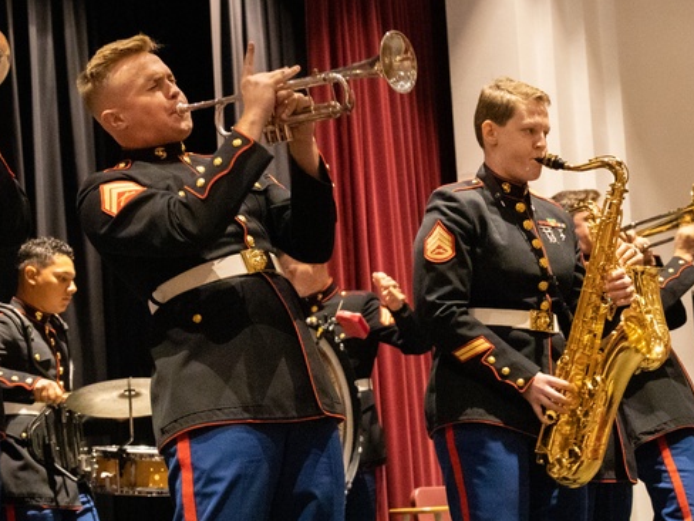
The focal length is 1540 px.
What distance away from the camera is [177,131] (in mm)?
3245

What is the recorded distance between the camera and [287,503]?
3.01m

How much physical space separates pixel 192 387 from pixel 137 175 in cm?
48

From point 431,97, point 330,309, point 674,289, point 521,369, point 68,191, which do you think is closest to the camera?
point 521,369

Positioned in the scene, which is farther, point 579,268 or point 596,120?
point 596,120

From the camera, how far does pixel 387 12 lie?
910 cm

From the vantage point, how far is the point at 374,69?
11.6ft

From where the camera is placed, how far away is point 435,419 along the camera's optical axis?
12.3 feet

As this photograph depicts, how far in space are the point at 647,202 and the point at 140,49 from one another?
7342mm

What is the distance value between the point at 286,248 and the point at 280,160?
5224 mm

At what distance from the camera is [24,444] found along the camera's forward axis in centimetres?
489

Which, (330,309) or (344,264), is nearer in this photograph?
(330,309)

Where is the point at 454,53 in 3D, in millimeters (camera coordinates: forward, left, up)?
(9355, -652, 1254)

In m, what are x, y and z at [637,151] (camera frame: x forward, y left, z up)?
(10.30, -1.95, 0.73)

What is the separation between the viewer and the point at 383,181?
29.7 ft

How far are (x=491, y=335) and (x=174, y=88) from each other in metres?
1.01

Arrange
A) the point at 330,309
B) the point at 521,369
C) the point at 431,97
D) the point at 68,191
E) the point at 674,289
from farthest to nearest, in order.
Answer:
the point at 431,97 → the point at 68,191 → the point at 330,309 → the point at 674,289 → the point at 521,369

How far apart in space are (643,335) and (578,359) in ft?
0.94

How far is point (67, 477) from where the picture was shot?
497 centimetres

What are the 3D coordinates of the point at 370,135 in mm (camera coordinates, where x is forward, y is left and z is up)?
(8960, -137, 722)

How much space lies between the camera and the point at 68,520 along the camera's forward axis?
5.20 m

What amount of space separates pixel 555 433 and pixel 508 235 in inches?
20.2

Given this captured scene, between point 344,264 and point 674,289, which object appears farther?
point 344,264
